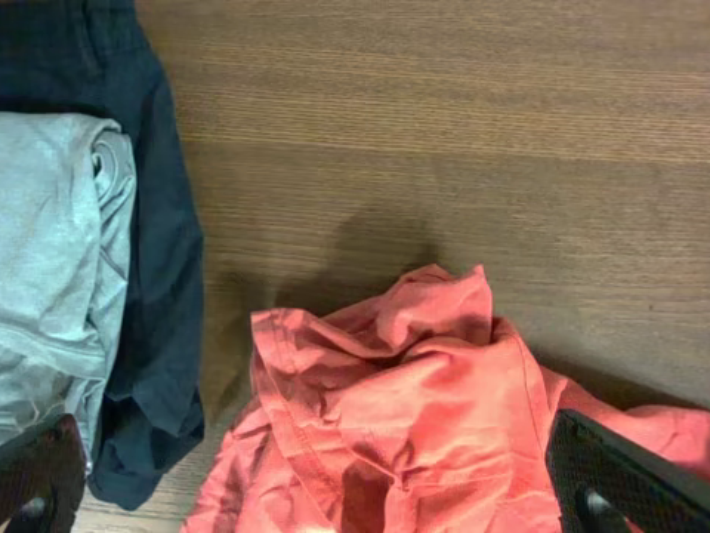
The z-distance from the camera to pixel x=280, y=128 is 13.0 in.
The depth of pixel x=676, y=258 is 13.0 in.
The depth of pixel x=602, y=236 is 13.0 in.
Pixel x=605, y=114 appears at a camera distance of 13.0 in.
The image puts pixel x=537, y=329 at a depth of 13.0 in.
From pixel x=605, y=114 to pixel x=537, y=329 it is 5.9 in.
